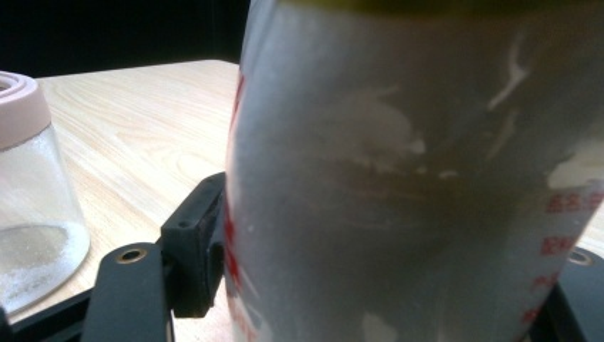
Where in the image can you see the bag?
(413, 177)

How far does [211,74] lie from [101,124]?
0.849 ft

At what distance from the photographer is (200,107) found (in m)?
0.40

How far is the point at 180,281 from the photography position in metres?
0.07

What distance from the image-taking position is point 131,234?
190 mm

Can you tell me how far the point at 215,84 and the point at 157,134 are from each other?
20.7cm

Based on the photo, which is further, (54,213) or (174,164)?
(174,164)

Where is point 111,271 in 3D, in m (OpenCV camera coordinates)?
(-0.040, 0.021, 0.065)

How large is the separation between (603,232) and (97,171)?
38.4 centimetres

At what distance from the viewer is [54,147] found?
0.14m

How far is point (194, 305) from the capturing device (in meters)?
0.07

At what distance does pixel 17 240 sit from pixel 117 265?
0.330 feet

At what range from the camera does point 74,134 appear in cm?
31.2

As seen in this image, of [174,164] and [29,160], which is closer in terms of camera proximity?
[29,160]

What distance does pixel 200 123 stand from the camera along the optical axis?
35.6cm

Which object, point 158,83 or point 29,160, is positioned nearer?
point 29,160

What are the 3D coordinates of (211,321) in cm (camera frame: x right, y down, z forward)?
(-4.2, 7.0, 14.4)

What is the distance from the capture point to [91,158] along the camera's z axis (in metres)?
0.27
